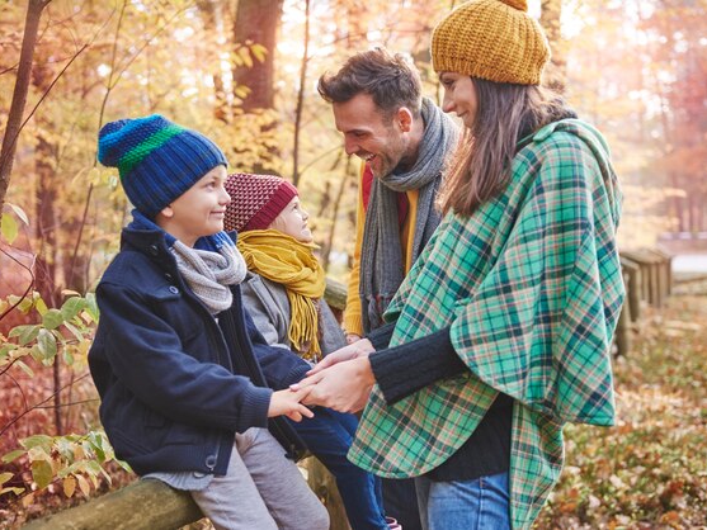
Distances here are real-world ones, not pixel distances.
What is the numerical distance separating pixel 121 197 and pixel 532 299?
4.28 m

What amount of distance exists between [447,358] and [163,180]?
92 centimetres

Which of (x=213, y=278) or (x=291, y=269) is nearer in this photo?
(x=213, y=278)

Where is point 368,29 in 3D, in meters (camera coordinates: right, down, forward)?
(0.13, -2.04, 6.45)

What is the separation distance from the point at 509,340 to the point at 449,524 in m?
0.49

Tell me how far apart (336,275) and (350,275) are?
28.7 feet

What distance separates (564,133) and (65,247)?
8006mm

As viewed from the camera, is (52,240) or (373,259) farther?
(52,240)

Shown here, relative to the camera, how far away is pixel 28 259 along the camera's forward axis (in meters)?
2.65

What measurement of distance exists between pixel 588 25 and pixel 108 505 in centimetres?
688

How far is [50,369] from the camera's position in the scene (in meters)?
8.29

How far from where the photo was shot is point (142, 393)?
1.85 meters

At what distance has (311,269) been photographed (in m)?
2.83

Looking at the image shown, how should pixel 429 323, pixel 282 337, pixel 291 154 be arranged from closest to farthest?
pixel 429 323
pixel 282 337
pixel 291 154

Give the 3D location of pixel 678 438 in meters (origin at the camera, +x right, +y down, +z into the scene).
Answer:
(2.52, 1.34, 5.72)

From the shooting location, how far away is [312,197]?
9.81 metres

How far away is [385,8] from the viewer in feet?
21.5

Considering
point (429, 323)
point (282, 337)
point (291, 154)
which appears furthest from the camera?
point (291, 154)

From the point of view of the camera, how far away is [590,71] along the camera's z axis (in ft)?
37.7

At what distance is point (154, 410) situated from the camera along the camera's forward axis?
1905 mm

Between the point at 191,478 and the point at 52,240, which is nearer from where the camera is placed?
the point at 191,478

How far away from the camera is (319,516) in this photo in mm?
2194

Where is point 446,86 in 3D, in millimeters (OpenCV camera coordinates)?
(250, -481, 2007)
